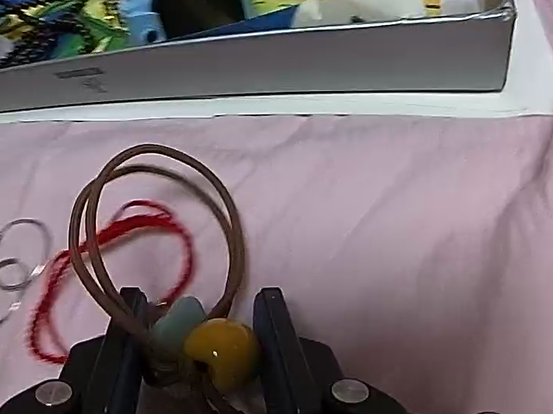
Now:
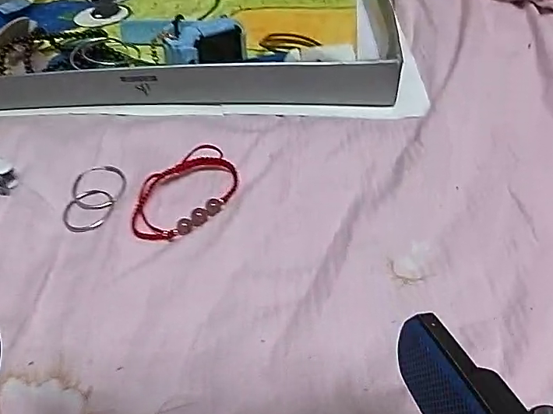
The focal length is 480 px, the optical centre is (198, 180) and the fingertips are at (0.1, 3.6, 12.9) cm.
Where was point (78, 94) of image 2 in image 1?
[26, 95]
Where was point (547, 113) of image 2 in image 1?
out of view
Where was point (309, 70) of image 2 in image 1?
[340, 38]
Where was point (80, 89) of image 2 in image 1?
[23, 91]
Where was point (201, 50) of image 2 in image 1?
[165, 14]
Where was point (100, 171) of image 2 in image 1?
[23, 226]
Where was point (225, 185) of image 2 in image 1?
[176, 269]
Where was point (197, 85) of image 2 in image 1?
[165, 73]
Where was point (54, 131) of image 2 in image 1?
out of view
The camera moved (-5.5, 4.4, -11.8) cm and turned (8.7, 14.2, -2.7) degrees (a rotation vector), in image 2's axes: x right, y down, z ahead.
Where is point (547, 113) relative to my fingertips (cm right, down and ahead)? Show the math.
In image 1: out of view, so can't triangulate
Depth by eye ≈ 24.2 cm
Right of the camera ≈ 22.1 cm
Down from the camera ≈ -4.2 cm
From the fingertips = (right, down, depth) - fingertips = (22.1, -4.2, 24.2) - (0.1, 3.6, 12.9) = (22.0, -7.8, 11.3) cm
Is that point where the fingertips would close? no
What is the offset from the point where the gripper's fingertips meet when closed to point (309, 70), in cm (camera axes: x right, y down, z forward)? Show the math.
In image 1: (340, 38)
Lens distortion: significant, but it mostly cancels in the depth
Corrected for the turn = (340, 38) rotated by (-8.7, -14.2, 2.7) degrees = (219, 122)
Shift in x = 219 - 309 = -90 px
Pixels from centre = 219 - 198 = 21 px
Depth = (focal length · move right - pixels from centre · move ahead) / shift = (480 · (-5.5) - 21 · (-11.8)) / (-90) = (-2640 - (-247.8)) / (-90) = -2392.2 / (-90) = 26.6 cm
Right of the camera ≈ 6.4 cm
Down from the camera ≈ -6.3 cm
From the fingertips = (right, down, depth) - fingertips = (6.4, -6.3, 26.6) - (0.1, 3.6, 12.9) = (6.3, -9.9, 13.7) cm
Is that point where the fingertips would close? no
